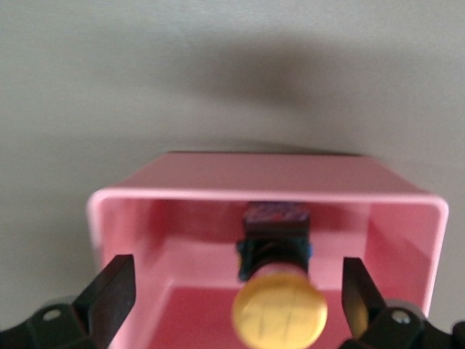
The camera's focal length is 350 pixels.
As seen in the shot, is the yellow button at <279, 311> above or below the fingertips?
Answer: Below.
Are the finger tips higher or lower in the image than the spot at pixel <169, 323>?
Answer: Higher.
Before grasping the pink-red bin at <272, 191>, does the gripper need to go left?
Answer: No.
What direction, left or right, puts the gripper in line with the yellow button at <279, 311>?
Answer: right
